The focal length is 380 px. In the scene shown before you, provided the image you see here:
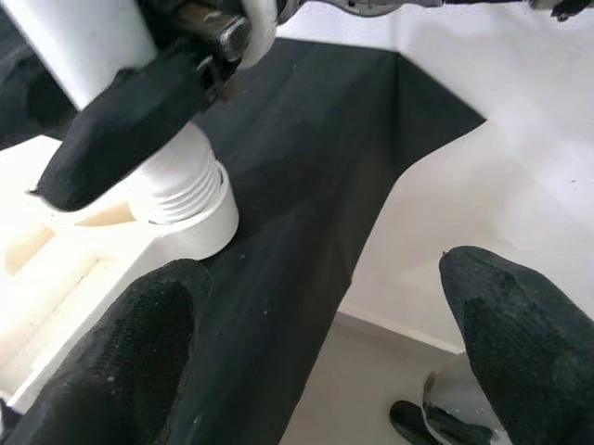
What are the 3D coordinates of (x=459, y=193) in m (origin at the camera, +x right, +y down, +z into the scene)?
(0.213, -0.041, 0.501)

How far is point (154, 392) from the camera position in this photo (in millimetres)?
68

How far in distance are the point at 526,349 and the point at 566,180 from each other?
0.444m

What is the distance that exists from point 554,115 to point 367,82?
18.9cm

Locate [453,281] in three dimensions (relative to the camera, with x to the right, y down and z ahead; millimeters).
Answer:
(38, 14, 94)

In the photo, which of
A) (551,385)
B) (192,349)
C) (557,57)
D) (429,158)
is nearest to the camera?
(551,385)

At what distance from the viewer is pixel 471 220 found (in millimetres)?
531

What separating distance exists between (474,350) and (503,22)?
349 mm

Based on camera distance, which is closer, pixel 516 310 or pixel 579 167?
pixel 516 310

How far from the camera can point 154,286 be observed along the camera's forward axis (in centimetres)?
8.0

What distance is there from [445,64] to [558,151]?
0.155 metres

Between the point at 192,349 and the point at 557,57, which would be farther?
the point at 557,57

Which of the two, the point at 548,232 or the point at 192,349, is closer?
the point at 192,349

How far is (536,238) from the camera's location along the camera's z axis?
509 mm

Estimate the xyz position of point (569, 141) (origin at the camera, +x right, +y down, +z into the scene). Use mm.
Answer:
(279, -86, 387)

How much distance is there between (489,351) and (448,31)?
0.360 meters

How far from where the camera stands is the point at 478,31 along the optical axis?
343 millimetres

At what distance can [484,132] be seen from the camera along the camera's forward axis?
0.418 metres

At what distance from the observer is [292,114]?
371 mm

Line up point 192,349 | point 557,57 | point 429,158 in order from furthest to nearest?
point 429,158 → point 557,57 → point 192,349

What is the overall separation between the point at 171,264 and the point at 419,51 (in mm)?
375

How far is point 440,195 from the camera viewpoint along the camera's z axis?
1.700 feet

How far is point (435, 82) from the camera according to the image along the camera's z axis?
1.304 ft
